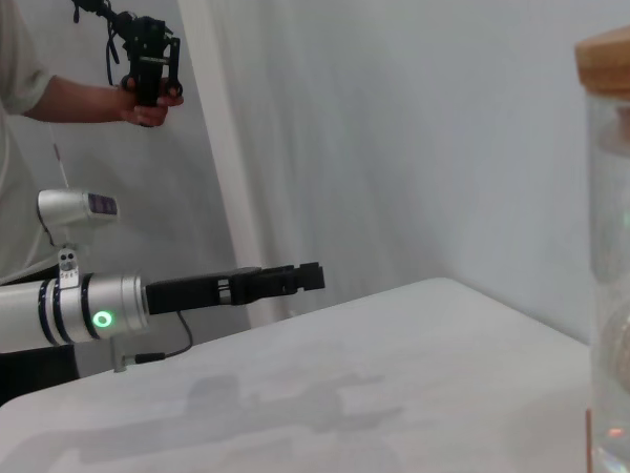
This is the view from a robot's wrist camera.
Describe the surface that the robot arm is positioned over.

It is a plain white tabletop.

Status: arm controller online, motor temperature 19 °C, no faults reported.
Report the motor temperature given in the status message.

19 °C

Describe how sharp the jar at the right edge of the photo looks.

Blurry and out of focus

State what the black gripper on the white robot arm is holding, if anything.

Nothing

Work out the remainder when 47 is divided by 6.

The remainder is 5.

What distance is the person at (x=23, y=85) from the camera at, in millimetres? Roughly is fine.

1114

